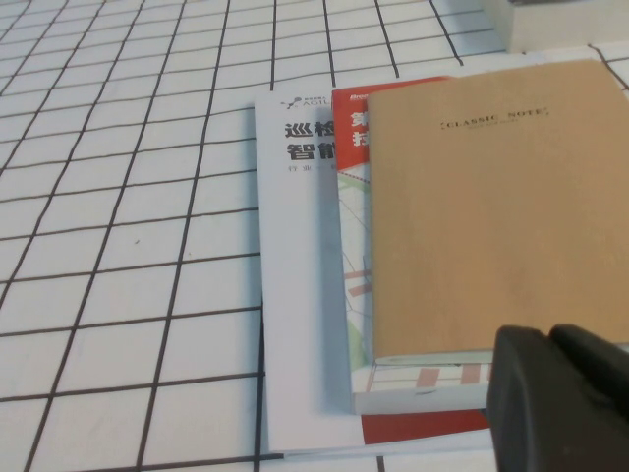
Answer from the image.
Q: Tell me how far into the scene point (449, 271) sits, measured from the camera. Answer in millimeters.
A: Its depth is about 271 mm.
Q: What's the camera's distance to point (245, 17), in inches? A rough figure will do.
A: Somewhere near 24 in.
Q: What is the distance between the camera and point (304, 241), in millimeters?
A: About 335 mm.
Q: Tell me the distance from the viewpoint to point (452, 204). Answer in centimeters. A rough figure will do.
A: Close to 30 cm.
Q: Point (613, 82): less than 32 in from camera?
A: Yes.
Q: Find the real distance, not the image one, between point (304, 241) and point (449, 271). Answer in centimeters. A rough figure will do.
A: About 9 cm.
